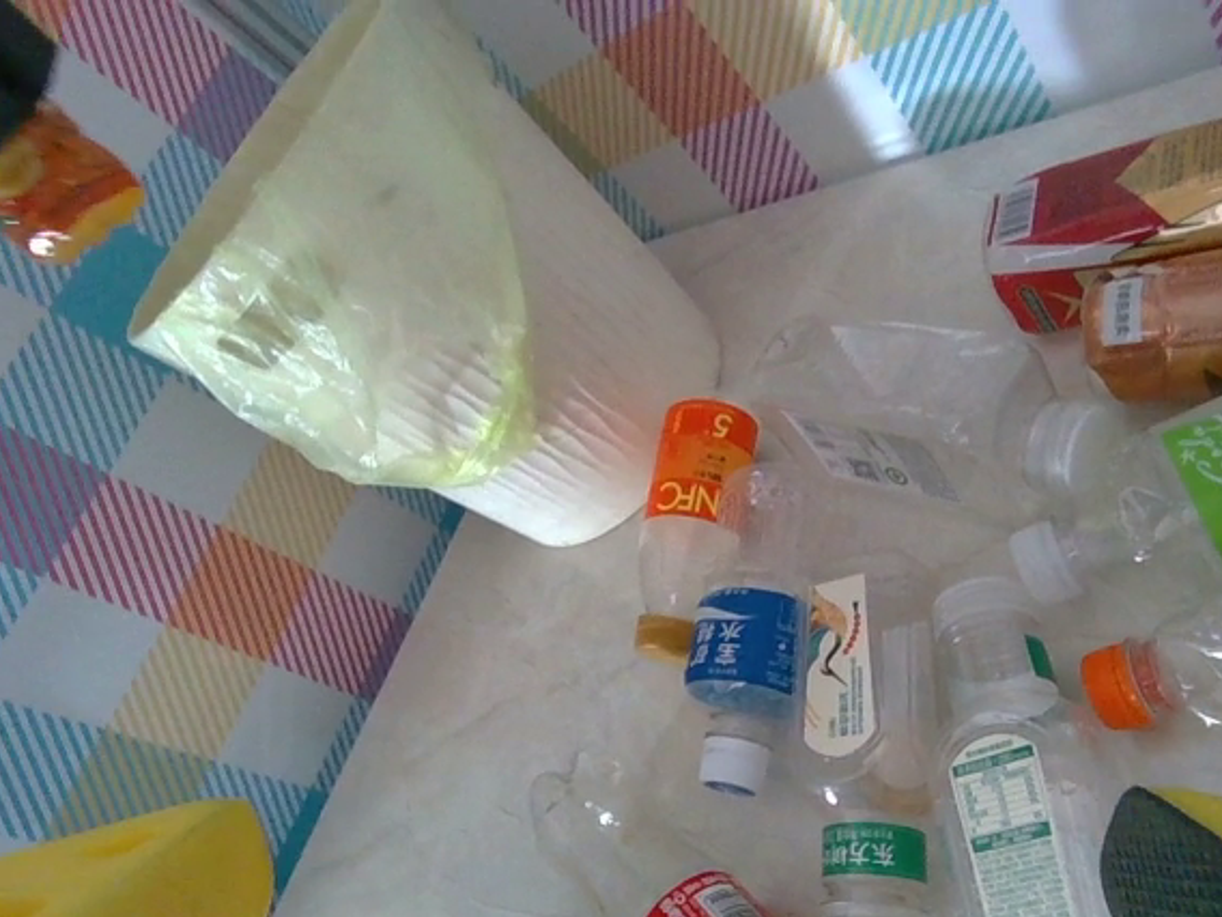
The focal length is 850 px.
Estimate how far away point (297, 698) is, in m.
0.738
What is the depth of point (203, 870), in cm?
8.2
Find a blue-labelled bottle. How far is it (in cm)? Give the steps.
Pixel: (747, 666)
Edge pixels: (722, 792), (783, 463)
Size in pixels = sqrt((783 - 722)**2 + (792 - 463)**2) = 335 px
Real size ~ 16.5 cm
Depth = focal length * real size / size in pixels = 850 * 16.5 / 335 = 41.9 cm
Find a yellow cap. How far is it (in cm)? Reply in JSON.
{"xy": [661, 636], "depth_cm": 45.6}
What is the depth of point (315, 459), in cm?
49.8
